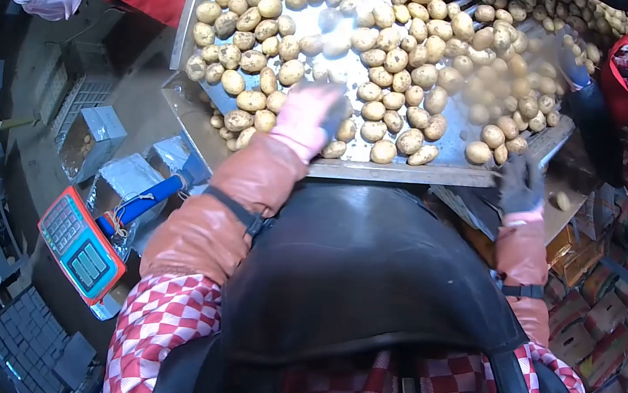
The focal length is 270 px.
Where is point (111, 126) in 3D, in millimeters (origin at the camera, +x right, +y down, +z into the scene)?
(-1307, -406, 1302)

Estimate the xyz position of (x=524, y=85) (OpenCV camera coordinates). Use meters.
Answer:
(0.450, -0.231, 0.406)

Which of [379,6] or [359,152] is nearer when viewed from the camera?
[379,6]

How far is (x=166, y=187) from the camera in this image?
880mm

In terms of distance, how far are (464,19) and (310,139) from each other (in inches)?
14.55

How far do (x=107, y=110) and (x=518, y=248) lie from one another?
6.759 feet

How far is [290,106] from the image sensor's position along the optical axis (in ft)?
1.334

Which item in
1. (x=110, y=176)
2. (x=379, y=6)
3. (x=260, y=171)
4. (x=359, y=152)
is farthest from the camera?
(x=110, y=176)

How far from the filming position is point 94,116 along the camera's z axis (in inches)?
46.00

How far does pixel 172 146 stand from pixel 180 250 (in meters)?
1.047

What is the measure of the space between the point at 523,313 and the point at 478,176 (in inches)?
11.91

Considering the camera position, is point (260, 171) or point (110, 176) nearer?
point (260, 171)

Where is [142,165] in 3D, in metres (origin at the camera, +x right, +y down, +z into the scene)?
(-0.790, -0.121, 1.035)

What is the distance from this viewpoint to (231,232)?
1.116 ft

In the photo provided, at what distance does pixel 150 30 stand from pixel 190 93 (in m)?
1.167

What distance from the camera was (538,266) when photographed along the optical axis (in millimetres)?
313

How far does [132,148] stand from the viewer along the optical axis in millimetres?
1549

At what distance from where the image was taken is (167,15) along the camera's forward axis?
0.566 metres

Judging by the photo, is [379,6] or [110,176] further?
[110,176]

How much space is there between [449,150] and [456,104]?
10.3 cm

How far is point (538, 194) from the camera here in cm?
35.9

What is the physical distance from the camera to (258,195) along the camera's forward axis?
36.0 cm

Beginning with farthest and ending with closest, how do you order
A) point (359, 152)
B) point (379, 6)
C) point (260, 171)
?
point (359, 152), point (379, 6), point (260, 171)
